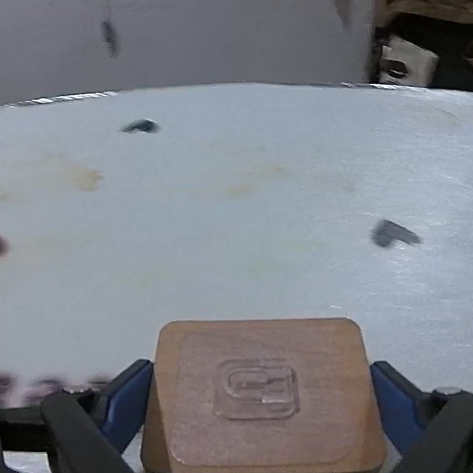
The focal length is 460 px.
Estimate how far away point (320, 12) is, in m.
0.883
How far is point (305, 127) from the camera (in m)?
0.356
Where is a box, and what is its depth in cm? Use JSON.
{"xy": [254, 404], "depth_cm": 12.0}
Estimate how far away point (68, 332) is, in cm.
18.6
